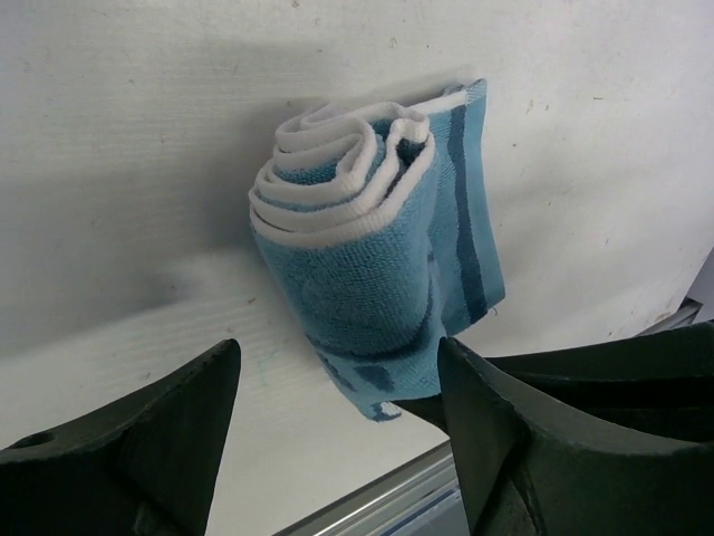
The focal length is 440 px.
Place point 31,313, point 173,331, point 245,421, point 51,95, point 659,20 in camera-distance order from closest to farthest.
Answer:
point 51,95
point 31,313
point 173,331
point 245,421
point 659,20

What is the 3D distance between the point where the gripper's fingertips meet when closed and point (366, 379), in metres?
0.022

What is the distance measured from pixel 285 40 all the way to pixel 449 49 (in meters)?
0.074

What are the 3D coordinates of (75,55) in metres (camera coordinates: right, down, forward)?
(-0.076, -0.057, 0.113)

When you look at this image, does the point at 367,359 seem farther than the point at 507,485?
Yes

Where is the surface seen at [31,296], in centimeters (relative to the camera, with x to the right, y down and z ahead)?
(-10.4, 0.8, 13.4)

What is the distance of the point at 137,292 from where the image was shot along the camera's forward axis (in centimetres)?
15.3

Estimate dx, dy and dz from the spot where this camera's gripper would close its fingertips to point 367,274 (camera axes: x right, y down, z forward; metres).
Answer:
(0.009, -0.024, -0.020)

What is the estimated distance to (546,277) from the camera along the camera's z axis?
1.065 ft

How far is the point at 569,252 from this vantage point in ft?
1.074

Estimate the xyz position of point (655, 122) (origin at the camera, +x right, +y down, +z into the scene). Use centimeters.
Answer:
(20.9, -10.7, 30.9)

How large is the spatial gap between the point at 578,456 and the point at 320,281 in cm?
8.8

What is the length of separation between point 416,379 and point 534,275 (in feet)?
0.611

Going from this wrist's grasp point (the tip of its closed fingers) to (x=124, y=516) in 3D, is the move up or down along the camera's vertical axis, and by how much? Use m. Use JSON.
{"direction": "down", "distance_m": 0.018}

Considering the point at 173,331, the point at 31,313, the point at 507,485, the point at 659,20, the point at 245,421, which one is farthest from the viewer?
the point at 659,20

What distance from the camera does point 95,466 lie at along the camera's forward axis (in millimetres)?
65

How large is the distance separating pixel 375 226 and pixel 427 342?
56mm

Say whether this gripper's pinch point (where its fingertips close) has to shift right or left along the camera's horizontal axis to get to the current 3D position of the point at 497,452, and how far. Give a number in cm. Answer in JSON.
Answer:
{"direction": "right", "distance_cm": 3.6}

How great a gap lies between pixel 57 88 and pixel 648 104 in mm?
333

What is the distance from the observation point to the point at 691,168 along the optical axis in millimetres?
385

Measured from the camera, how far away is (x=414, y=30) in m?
0.166

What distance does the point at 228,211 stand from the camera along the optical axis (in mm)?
158

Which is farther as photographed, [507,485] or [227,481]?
[227,481]

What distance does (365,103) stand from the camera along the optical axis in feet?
0.554

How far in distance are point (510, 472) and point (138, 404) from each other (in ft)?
0.246

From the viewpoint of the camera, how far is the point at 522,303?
1.060ft

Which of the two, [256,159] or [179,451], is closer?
[179,451]
